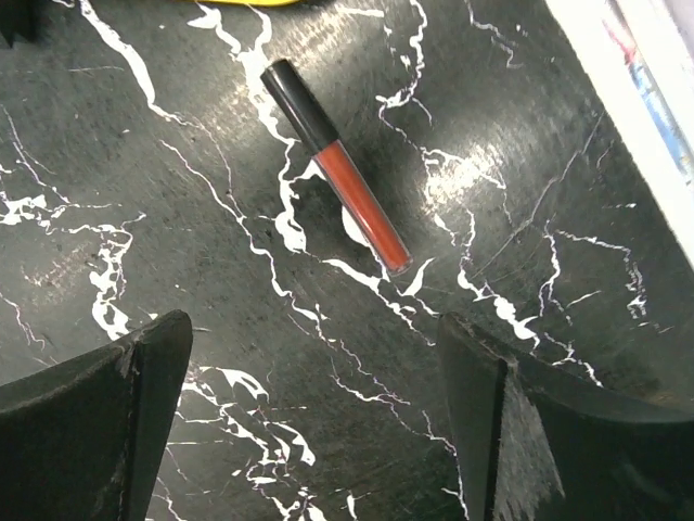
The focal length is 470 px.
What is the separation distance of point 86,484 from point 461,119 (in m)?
0.18

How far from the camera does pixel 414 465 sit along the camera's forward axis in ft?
0.89

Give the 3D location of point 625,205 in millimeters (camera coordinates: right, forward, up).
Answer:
(126, 215, 25)

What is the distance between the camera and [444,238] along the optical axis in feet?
0.72

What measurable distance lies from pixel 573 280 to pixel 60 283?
0.831 ft

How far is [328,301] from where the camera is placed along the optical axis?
0.23 meters

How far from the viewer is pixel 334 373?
0.25 meters

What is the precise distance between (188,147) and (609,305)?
214mm

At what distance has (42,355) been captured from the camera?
24.6 centimetres

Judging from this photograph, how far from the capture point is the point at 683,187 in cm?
22.7

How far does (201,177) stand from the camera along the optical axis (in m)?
0.21

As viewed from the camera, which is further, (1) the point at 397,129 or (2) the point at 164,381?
(1) the point at 397,129

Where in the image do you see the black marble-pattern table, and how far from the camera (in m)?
(39, 142), 0.206 m

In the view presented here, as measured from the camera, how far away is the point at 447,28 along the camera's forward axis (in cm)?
18.9

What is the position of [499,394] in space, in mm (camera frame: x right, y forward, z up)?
(31, 95, -27)

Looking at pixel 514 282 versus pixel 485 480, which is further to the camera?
pixel 514 282

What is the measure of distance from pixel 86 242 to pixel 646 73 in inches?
10.58

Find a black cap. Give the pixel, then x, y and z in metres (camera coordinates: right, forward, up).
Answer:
(300, 105), at (-0.019, 0.196, 0.064)

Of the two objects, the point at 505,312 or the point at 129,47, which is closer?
the point at 129,47
